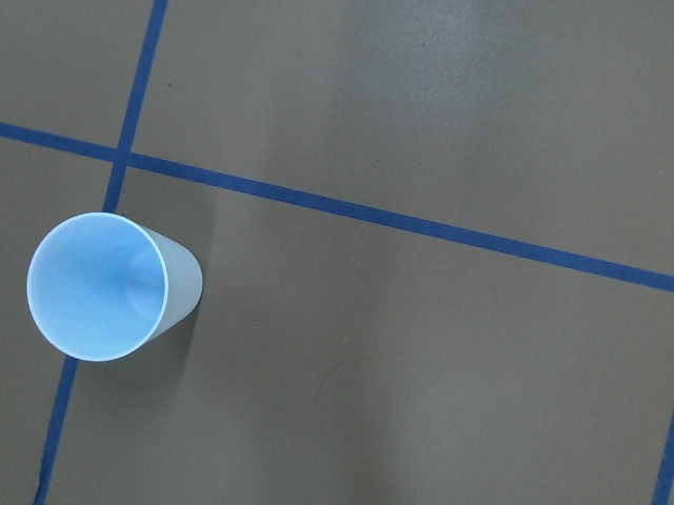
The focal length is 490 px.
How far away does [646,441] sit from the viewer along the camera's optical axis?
31.4cm

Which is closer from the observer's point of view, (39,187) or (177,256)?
(177,256)

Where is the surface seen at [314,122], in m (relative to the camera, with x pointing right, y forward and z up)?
(-0.016, 0.330, 0.087)

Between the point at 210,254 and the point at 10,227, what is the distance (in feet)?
0.48

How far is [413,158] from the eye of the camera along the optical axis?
1.067 feet

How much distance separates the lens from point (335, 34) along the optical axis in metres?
0.33

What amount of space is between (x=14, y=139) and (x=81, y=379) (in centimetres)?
17.7

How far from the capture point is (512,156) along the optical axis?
0.32m

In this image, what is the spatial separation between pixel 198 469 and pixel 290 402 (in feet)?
0.26

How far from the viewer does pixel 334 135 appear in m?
0.33

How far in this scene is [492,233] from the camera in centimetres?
32.1

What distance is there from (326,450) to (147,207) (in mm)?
207

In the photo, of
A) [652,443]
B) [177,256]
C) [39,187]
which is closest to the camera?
[177,256]

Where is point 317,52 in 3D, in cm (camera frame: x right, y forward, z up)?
(-1.3, 33.0, 13.5)

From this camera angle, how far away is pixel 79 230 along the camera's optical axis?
0.27 meters

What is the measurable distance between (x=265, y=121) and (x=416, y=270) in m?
0.14

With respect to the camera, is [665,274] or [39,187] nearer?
[665,274]

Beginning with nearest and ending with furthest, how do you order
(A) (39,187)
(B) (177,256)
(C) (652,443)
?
1. (B) (177,256)
2. (C) (652,443)
3. (A) (39,187)

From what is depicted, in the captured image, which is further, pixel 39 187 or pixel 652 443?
pixel 39 187

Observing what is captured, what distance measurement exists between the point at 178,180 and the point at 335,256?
0.12 m

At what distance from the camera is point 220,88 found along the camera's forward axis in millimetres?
335

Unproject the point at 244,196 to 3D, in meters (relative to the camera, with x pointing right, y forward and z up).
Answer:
(-0.063, 0.333, 0.038)

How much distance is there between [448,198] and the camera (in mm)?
324
